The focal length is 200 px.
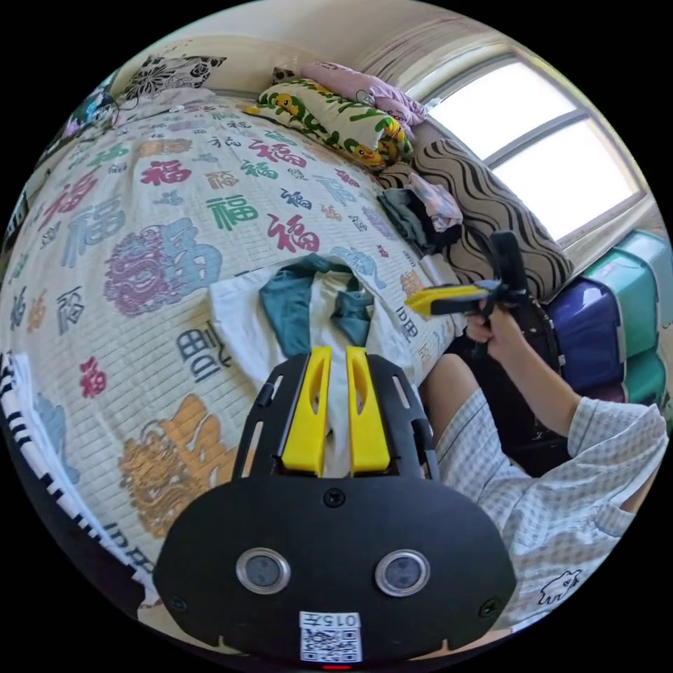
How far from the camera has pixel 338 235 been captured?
0.479 m

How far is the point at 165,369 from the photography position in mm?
191

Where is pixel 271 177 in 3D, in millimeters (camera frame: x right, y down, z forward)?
(-197, -468, 419)

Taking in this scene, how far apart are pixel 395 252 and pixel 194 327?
0.642 metres

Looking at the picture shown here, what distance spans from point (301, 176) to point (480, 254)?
3.084 feet

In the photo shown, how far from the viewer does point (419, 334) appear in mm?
533

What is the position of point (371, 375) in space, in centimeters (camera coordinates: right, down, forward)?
(1.5, 1.6, 9.7)

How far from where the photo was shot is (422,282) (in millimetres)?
678

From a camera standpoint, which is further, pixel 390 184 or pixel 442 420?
pixel 390 184

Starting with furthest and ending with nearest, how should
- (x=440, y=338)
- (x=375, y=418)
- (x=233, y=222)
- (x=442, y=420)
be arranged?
(x=440, y=338), (x=442, y=420), (x=233, y=222), (x=375, y=418)

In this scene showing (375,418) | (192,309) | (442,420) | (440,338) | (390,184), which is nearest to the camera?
(375,418)

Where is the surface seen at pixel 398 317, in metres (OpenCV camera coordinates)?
(0.150, -0.067, 0.502)

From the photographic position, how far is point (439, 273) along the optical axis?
2.614 feet

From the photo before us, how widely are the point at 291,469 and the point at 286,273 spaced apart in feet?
1.074

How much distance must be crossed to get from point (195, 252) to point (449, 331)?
2.600 feet

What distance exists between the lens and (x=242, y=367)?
0.246m

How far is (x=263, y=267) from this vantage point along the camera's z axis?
1.057ft

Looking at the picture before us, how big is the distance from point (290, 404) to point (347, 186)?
87.8cm

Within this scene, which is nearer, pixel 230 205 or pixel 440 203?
pixel 230 205

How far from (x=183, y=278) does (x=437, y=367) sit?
64.7 centimetres

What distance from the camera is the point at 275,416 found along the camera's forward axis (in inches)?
2.98

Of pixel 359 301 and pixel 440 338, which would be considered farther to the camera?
pixel 440 338

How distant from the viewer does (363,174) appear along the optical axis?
87.2 centimetres
